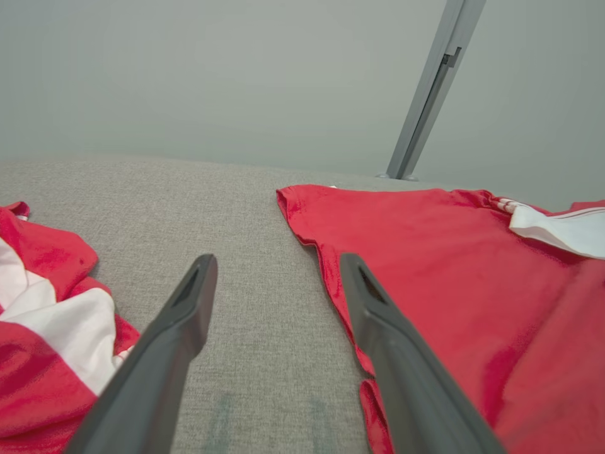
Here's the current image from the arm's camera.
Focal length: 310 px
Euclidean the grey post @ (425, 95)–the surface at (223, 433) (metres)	0.66
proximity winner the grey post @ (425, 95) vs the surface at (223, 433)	surface at (223, 433)
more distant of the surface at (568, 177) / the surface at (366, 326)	surface at (568, 177)
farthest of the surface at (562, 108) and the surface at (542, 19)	surface at (562, 108)
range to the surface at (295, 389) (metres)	0.17
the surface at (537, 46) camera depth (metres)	0.58
